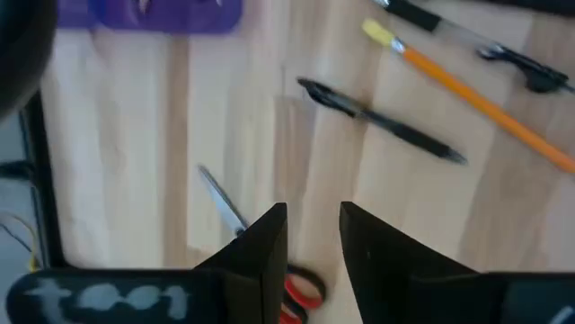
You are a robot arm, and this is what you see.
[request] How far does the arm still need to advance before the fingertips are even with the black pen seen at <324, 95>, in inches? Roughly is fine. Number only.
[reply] 5
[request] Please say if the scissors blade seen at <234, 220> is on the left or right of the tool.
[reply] left
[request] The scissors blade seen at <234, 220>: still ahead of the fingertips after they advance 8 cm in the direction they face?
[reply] Yes.
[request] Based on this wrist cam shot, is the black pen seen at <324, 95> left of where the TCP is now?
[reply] No.
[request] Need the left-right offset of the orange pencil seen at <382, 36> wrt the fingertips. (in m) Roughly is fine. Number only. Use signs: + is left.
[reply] -0.06
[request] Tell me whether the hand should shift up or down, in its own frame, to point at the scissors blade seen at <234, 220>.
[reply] down
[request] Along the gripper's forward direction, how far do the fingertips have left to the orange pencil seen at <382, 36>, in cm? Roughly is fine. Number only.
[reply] 13
